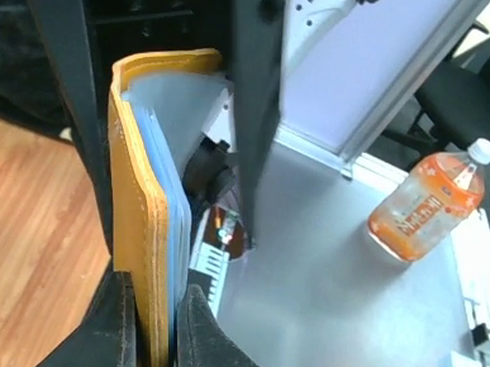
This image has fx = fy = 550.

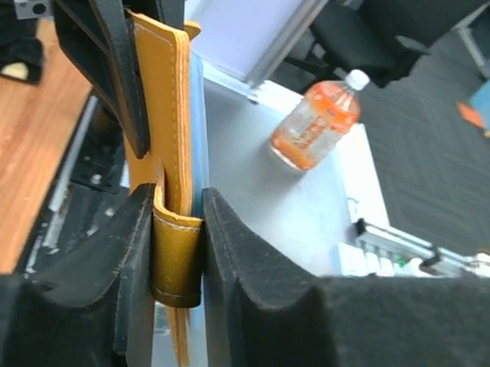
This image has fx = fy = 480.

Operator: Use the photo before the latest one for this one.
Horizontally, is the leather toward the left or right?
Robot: Left.
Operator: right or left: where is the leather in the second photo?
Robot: Left.
